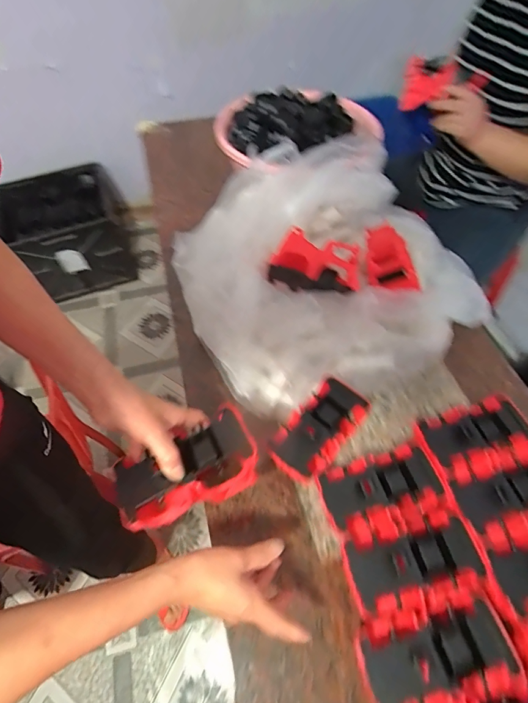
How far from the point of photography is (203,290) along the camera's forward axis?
0.592 m

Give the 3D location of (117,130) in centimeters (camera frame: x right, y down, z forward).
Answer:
(-63.9, -96.7, 160.1)

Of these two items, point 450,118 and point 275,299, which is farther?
point 450,118

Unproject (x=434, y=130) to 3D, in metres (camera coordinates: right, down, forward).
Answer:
(0.419, -0.546, 0.904)

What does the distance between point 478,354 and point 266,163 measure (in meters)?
0.584

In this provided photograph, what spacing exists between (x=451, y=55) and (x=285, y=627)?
4.163 ft

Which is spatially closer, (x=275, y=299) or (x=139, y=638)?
(x=275, y=299)

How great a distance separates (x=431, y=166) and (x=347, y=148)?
1.226 ft

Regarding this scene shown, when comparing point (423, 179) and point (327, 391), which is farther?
point (423, 179)

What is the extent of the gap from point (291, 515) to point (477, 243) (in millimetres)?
1101

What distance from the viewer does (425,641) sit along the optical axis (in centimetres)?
37.4

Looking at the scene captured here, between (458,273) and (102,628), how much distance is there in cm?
74.8

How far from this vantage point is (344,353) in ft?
2.047

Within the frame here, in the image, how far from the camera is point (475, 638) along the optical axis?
38.2 centimetres

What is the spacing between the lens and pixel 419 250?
0.737 metres

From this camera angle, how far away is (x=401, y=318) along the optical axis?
2.025 ft

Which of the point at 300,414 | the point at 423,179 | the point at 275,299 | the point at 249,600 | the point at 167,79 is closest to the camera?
the point at 249,600

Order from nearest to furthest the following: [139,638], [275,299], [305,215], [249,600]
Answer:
[249,600], [275,299], [305,215], [139,638]

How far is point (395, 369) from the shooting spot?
646 millimetres

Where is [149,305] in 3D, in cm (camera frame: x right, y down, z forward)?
(-49.0, -19.7, 156.8)

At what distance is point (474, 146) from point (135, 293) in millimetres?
1305

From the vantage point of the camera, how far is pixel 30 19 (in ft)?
4.735

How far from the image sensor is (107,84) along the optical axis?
1510mm
